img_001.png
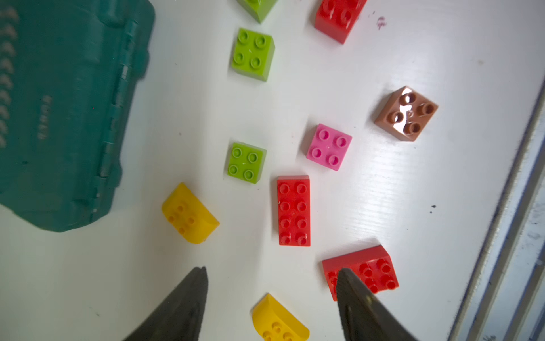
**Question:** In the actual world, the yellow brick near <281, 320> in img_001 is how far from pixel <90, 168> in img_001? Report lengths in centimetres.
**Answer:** Around 24.5 centimetres

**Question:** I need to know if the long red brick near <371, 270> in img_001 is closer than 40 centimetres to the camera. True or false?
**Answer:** True

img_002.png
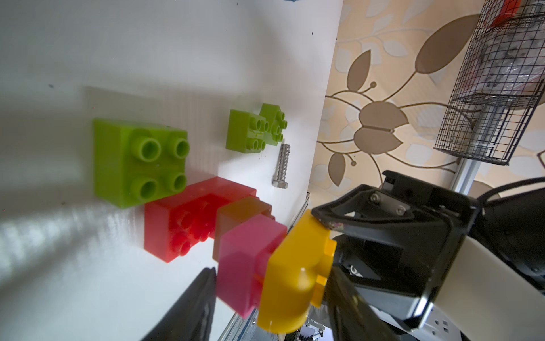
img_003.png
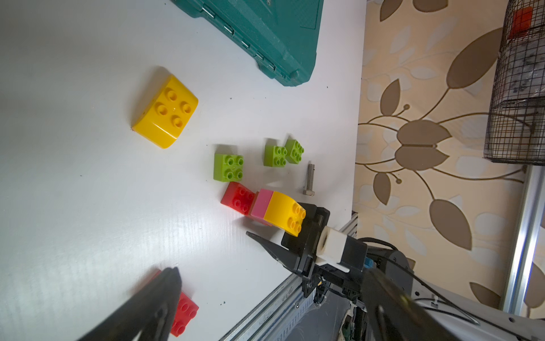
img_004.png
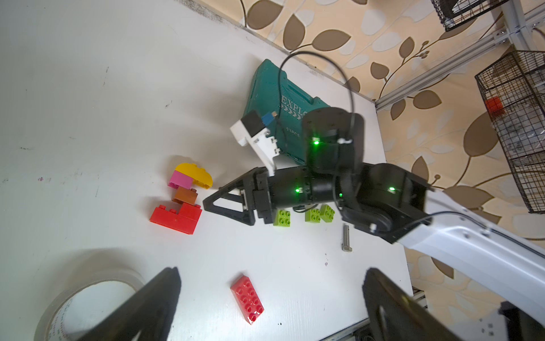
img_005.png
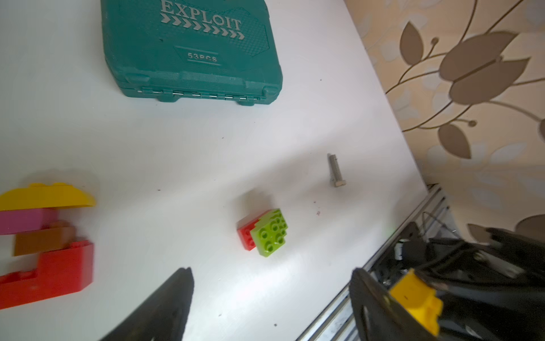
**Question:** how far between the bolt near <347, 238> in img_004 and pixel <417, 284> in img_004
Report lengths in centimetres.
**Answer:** Around 45.4 centimetres

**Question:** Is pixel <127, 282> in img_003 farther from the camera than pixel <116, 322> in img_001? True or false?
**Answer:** False

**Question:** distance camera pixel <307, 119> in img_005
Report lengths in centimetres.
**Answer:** Around 40.0 centimetres

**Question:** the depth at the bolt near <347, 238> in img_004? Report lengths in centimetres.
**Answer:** Around 51.1 centimetres

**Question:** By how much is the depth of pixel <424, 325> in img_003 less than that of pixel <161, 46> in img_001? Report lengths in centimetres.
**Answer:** 13.8 centimetres

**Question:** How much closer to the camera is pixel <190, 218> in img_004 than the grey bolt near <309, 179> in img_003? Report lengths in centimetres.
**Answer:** 11.3 centimetres

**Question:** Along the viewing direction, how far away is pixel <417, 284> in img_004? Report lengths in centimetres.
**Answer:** Around 70.7 centimetres

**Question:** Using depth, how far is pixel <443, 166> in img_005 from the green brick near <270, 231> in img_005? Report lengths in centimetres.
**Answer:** Around 63.5 centimetres

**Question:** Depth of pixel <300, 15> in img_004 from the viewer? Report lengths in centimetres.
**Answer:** Around 53.3 centimetres

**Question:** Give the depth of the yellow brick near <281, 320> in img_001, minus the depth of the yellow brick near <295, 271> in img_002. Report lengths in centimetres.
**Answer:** 12.6 centimetres

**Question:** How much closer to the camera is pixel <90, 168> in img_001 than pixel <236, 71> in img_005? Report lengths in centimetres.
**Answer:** 9.5 centimetres

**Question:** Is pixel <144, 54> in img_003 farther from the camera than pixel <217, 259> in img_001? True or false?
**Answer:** False

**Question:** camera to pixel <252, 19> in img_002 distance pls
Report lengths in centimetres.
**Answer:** Around 15.4 centimetres

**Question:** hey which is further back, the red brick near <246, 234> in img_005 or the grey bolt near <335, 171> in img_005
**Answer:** The grey bolt

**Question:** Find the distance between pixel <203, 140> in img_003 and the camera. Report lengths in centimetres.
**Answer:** Around 22.5 centimetres

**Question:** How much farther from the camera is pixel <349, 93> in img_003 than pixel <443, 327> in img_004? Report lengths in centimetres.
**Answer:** 49.1 centimetres

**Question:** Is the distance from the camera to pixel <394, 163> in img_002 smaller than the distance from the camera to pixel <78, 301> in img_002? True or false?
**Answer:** False

